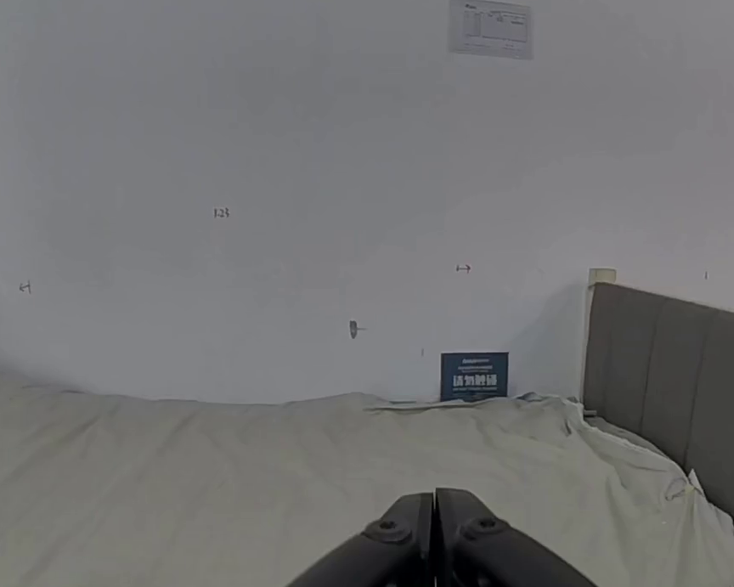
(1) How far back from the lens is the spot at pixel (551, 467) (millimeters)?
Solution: Roughly 738 mm.
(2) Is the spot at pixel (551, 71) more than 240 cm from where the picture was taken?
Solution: No
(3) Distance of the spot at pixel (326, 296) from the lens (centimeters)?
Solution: 119.2 cm from the camera.
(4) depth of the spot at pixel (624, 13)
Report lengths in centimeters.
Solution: Estimated at 107.4 cm.
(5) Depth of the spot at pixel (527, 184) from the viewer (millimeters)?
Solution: Close to 1148 mm.
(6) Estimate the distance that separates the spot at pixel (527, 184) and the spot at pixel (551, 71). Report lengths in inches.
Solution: I'd say 12.5 in.
